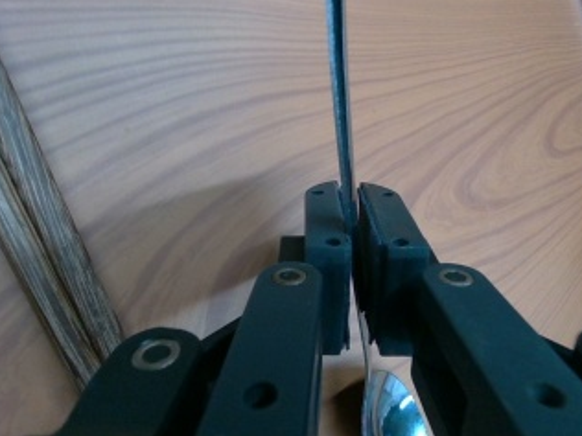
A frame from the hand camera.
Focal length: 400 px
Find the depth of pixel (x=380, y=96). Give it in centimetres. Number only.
14.6

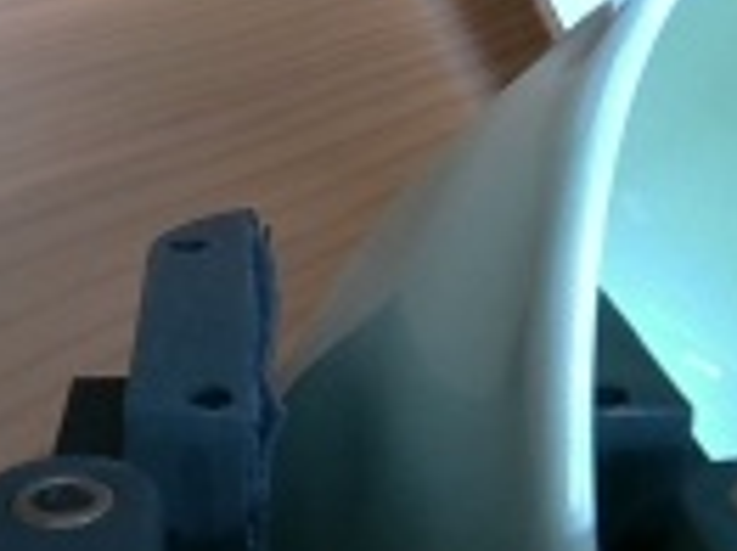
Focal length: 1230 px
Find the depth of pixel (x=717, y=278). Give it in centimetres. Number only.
15.0

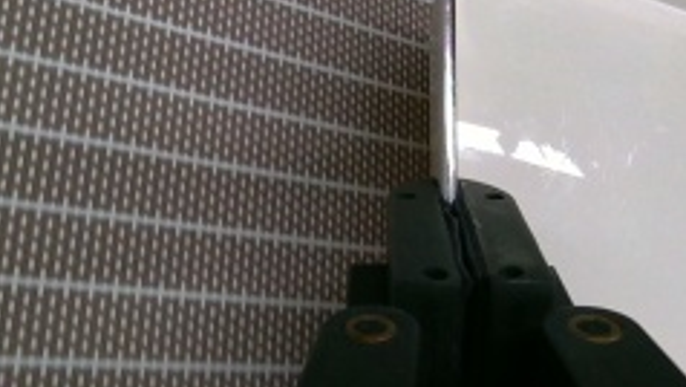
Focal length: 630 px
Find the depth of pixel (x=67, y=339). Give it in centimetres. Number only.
10.5

